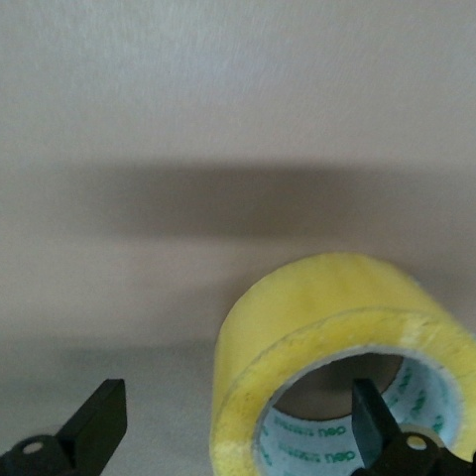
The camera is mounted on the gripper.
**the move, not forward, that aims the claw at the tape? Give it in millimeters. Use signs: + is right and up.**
[31, 45]

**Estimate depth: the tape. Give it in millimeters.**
123

